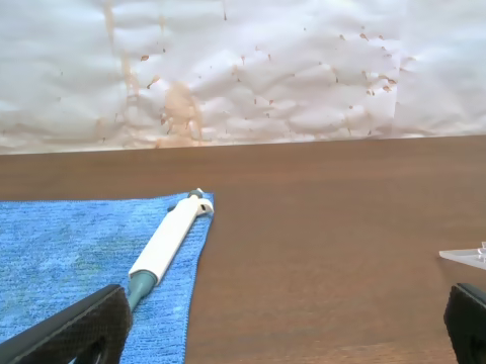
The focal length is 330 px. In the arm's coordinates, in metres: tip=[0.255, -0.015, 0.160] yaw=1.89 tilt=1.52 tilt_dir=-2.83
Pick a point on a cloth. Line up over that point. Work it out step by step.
Cloth: at (49, 249)
Going straight down, the gripper lands: below the picture
Gap right in the picture ≈ -0.271 m
Gap up in the picture ≈ 0.198 m
Picture right, in the arm's axes = (cos(yaw), sin(yaw)) = (cos(1.89), sin(1.89)) = (-0.314, 0.949)
Picture up, in the arm's axes = (-sin(yaw), cos(yaw)) = (-0.949, -0.314)
Move = gap right * picture right + gap up * picture up = -0.271 * (-0.314, 0.949) + 0.198 * (-0.949, -0.314) = (-0.103, -0.319) m
New position = tip + move = (0.255, -0.015) + (-0.103, -0.319) = (0.152, -0.334) m
Length of the move = sqrt((-0.103)^2 + (-0.319)^2) = 0.335 m
Already lined up (within 0.02 m)? 0.335 >= 0.02, so no
